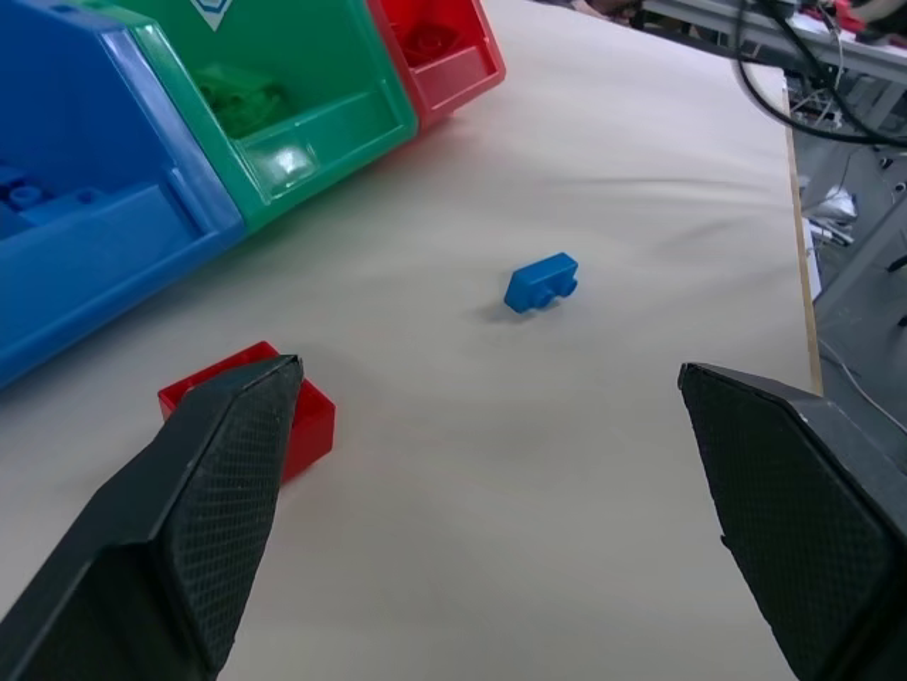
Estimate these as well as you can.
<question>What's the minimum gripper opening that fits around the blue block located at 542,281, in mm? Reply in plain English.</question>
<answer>A gripper closing on the blue block located at 542,281 needs an opening of about 18 millimeters.</answer>
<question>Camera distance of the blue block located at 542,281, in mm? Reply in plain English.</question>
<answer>The camera sees the blue block located at 542,281 at a depth of 220 millimeters.</answer>
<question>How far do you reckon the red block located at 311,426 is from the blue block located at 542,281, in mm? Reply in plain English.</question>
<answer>Between the red block located at 311,426 and the blue block located at 542,281, the distance is 115 millimeters.</answer>
